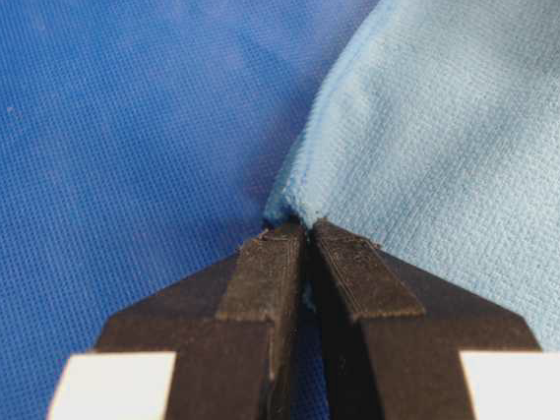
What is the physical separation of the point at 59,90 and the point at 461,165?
0.12 meters

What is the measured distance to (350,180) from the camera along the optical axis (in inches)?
6.81

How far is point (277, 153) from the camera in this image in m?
0.17

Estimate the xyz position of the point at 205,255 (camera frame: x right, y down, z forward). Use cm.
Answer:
(-1.9, 1.1, 15.8)

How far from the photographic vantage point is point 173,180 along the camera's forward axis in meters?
0.17

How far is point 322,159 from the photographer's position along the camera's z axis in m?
0.17

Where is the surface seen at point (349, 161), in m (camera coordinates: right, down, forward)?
(0.019, -0.013, 0.175)

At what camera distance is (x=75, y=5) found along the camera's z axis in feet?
0.63

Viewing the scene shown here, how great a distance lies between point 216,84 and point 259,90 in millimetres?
13

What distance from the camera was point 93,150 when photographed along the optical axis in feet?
0.56

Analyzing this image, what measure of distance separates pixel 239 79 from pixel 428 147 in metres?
0.06

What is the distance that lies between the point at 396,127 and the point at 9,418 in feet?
0.41

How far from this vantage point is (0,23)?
0.19 meters

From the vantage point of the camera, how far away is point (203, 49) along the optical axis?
7.25 inches

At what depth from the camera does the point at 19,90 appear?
0.18 m

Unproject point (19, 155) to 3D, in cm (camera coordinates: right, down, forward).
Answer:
(-7.2, -1.5, 17.2)

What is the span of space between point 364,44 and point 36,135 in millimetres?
98

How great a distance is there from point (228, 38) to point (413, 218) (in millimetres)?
76
